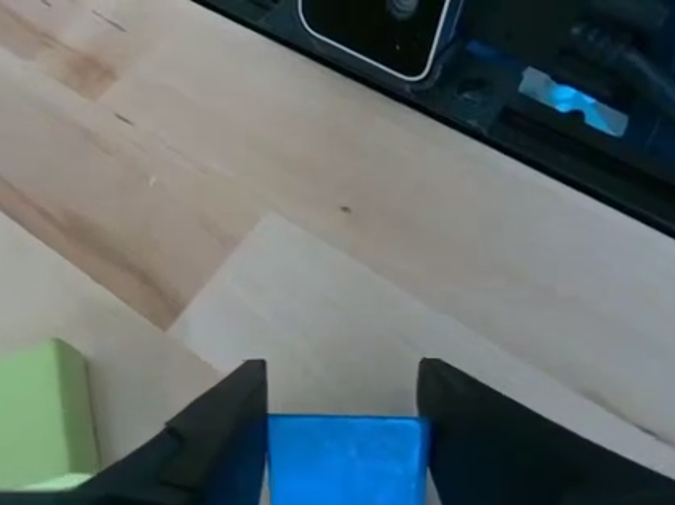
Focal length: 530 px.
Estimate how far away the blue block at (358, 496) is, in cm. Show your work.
Actual span ≈ 2.7 cm
Opposite edges: (272, 496), (425, 496)
Span in the image = 425 − 272 = 153 px
Distance = focal length × actual span / span in the image = 530 × 2.7 / 153 = 9.4 cm
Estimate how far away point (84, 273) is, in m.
0.14
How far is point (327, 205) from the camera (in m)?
0.14
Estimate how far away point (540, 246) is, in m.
0.14
